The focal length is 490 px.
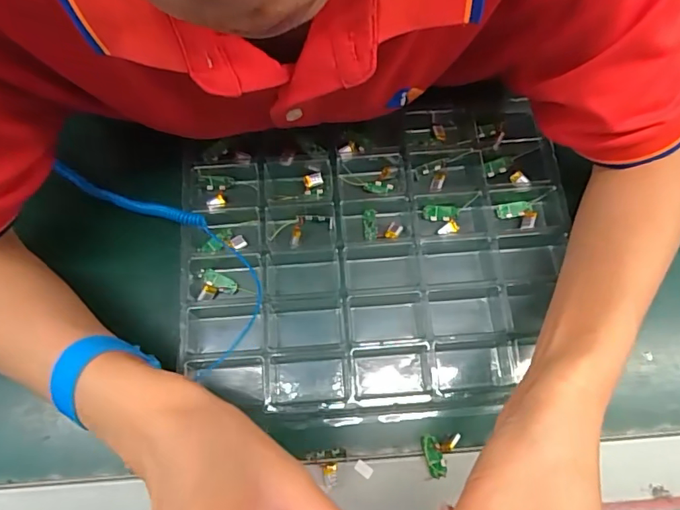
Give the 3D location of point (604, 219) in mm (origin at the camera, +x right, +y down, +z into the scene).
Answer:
(172, -23, 321)

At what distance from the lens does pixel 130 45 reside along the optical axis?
0.237m

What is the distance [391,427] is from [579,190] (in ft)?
0.741

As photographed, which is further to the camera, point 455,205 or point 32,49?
point 455,205

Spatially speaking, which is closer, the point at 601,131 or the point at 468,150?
the point at 601,131

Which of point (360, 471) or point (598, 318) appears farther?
point (360, 471)

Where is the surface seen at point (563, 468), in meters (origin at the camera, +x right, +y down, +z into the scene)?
(0.092, 0.088, 0.203)

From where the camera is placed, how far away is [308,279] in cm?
37.9

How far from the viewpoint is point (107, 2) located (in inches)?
8.47

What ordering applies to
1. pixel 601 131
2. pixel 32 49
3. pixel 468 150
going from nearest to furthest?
pixel 32 49, pixel 601 131, pixel 468 150

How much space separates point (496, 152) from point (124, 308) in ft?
1.039

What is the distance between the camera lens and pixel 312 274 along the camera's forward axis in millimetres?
380

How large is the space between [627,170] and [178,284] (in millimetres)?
329

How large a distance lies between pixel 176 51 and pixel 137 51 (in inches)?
0.84

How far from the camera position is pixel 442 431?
0.345 metres

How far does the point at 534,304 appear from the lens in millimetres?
379

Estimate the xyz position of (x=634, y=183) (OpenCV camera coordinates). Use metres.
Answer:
(0.193, -0.047, 0.323)

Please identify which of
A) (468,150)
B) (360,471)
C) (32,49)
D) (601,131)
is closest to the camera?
(32,49)

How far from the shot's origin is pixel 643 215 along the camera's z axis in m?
0.301

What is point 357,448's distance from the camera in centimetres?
34.5

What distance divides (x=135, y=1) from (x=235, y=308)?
0.217 meters

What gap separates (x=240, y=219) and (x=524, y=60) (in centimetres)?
23.9

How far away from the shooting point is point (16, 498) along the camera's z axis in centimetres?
32.8
